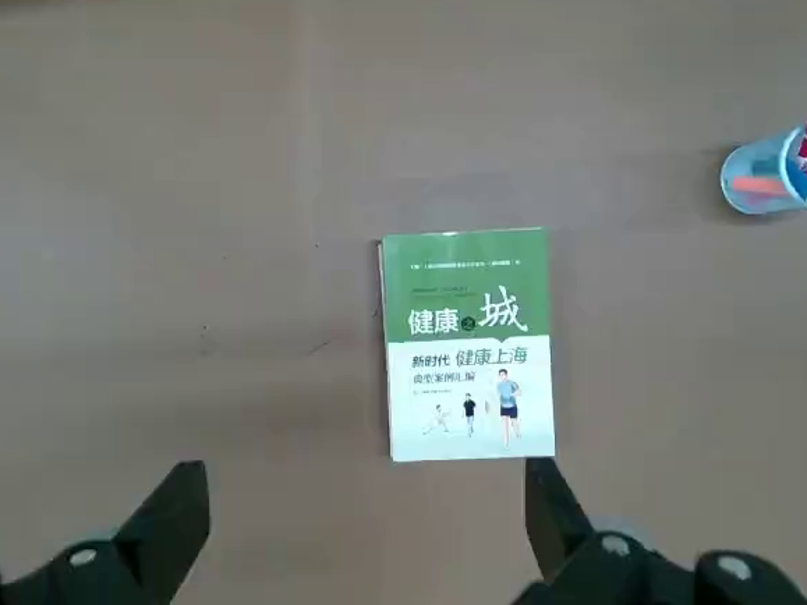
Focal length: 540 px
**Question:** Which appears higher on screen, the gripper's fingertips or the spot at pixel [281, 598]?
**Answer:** The gripper's fingertips.

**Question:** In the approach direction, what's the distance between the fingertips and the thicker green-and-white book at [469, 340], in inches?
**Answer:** Roughly 16.2 in.

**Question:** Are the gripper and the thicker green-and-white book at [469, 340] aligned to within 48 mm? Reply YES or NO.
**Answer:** NO

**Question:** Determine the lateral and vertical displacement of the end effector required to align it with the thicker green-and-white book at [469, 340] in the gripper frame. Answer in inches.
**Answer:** Right by 3.1 in / down by 2.6 in.

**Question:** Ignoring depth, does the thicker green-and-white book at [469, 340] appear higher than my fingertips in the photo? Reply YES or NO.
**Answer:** YES.

